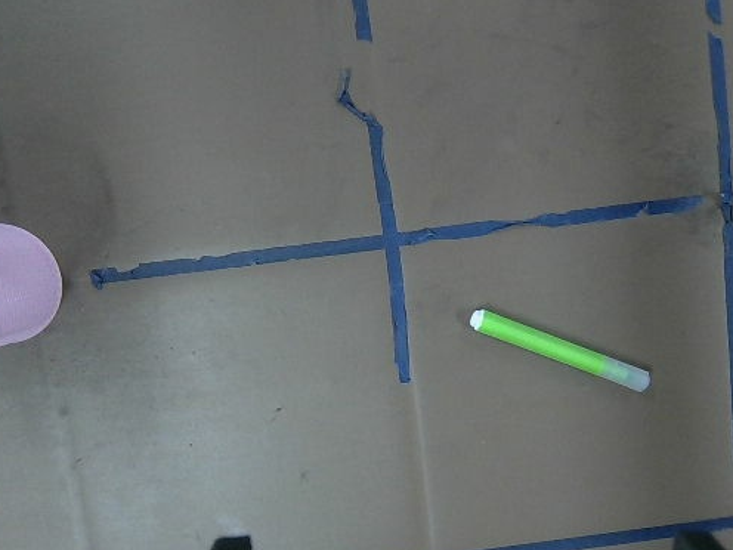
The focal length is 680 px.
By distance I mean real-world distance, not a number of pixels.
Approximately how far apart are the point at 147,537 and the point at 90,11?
1.204ft

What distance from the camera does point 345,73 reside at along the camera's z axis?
1.537 ft

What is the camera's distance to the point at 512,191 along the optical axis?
1.546ft

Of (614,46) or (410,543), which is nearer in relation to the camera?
(614,46)

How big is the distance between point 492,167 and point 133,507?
0.353 meters

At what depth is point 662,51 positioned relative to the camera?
0.460 meters

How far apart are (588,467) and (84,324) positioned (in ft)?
1.224

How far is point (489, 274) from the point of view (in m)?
0.477

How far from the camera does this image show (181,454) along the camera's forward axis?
49.5 cm

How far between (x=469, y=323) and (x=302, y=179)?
153mm

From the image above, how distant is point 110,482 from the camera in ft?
1.635

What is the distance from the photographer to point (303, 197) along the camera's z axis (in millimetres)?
476

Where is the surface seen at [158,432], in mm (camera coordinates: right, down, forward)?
(-147, 112, 494)

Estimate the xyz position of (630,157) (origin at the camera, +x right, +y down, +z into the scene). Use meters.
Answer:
(0.183, -0.082, 0.466)

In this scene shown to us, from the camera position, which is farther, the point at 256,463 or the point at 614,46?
the point at 256,463

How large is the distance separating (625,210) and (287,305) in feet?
0.808

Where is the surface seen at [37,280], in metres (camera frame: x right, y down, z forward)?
(-0.209, 0.004, 0.451)

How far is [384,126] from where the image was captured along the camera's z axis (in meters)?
0.471

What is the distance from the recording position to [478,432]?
486mm

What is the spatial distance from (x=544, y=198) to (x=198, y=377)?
0.274 meters
